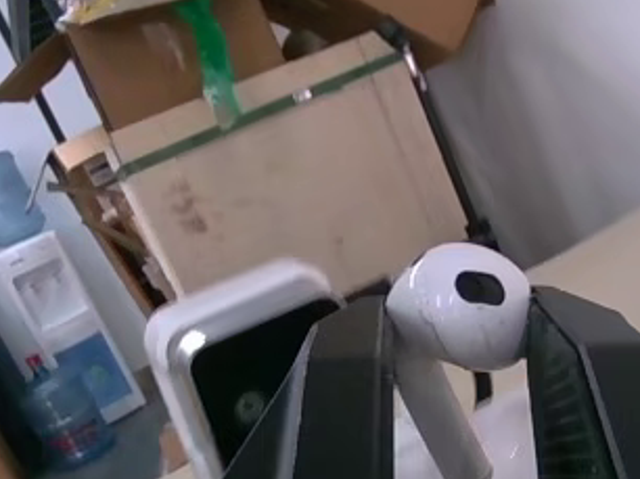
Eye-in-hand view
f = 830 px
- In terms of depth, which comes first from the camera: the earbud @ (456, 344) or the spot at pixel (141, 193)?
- Looking at the earbud @ (456, 344) and the spot at pixel (141, 193), what sits nearer the lens is the earbud @ (456, 344).
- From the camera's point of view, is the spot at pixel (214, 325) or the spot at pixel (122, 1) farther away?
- Seen from the camera, of the spot at pixel (122, 1) and the spot at pixel (214, 325) the further one is the spot at pixel (122, 1).
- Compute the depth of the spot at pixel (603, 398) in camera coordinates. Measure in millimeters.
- Looking through the camera, the spot at pixel (603, 398) is about 69 mm away.
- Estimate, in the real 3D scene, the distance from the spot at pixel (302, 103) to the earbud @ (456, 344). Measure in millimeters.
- As the crow flies, the spot at pixel (302, 103) to the earbud @ (456, 344) is 1044 mm.
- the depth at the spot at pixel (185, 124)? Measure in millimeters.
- The camera sees the spot at pixel (185, 124) at a depth of 1074 mm.
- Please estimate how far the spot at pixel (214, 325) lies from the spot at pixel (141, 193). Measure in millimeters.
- distance from the spot at pixel (214, 325) to the spot at pixel (141, 193) is roughly 865 mm
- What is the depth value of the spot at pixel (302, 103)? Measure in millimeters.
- The z-distance from the camera to the spot at pixel (302, 103) is 1122 mm.
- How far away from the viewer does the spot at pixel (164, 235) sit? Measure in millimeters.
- The image puts the spot at pixel (164, 235) at a depth of 1062 mm.
